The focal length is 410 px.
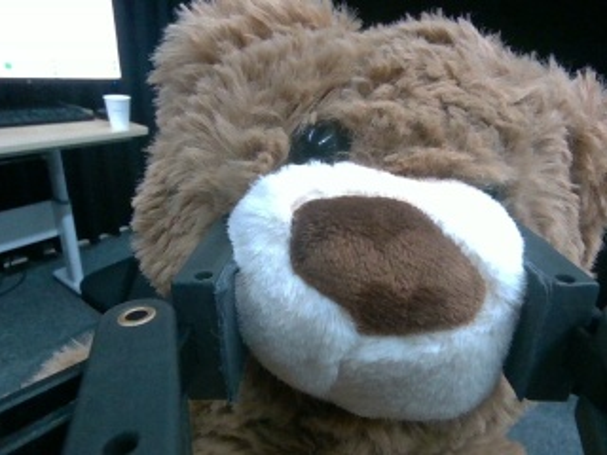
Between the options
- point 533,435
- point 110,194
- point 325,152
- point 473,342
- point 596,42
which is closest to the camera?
point 473,342

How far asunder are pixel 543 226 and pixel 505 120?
2.8 cm

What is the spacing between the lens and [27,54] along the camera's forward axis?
1376mm

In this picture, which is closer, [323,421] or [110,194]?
[323,421]

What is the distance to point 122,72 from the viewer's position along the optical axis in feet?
5.25

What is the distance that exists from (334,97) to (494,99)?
37 millimetres

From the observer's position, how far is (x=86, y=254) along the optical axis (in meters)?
2.04

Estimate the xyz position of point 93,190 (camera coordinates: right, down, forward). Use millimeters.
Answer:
(-1009, -179, 2042)

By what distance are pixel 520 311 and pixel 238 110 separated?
0.08 meters

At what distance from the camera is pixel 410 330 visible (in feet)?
0.24

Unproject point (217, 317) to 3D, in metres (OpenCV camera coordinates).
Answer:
(-0.016, 0.016, 0.076)

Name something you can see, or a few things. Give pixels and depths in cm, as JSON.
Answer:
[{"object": "teddy bear", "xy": [380, 190], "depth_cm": 8.5}]

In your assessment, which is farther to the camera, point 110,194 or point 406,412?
point 110,194

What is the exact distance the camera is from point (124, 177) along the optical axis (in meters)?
2.14

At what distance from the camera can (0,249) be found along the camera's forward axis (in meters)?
1.58

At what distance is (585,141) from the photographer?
0.11 meters

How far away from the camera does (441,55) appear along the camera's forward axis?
9.8 cm

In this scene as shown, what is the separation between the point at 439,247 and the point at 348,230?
0.69 inches
